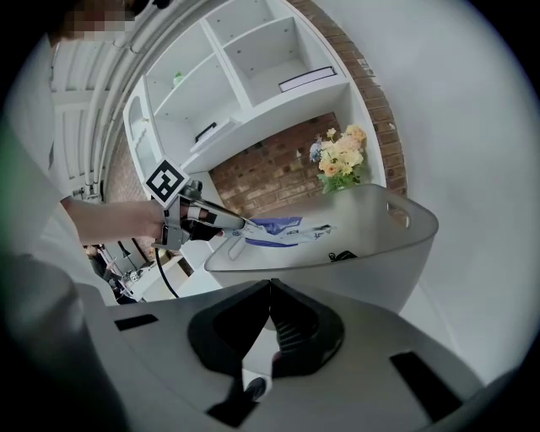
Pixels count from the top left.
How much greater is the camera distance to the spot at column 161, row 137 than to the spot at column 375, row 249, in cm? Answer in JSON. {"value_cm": 11.3}
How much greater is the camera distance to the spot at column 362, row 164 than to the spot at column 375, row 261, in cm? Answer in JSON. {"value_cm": 23.2}
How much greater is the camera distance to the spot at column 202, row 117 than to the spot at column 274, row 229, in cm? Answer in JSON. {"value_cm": 31.1}
